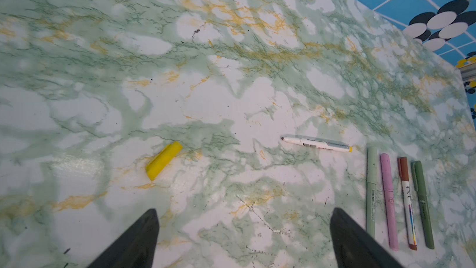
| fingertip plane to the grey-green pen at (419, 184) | 0.202 meters |
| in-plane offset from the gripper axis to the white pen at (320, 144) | 0.116 meters right, 0.086 meters down |
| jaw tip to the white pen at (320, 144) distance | 0.223 meters |
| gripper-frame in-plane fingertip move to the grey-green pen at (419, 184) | 0.331 meters right, 0.197 meters down |
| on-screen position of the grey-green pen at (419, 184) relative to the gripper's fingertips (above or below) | above |
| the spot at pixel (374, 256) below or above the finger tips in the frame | below |
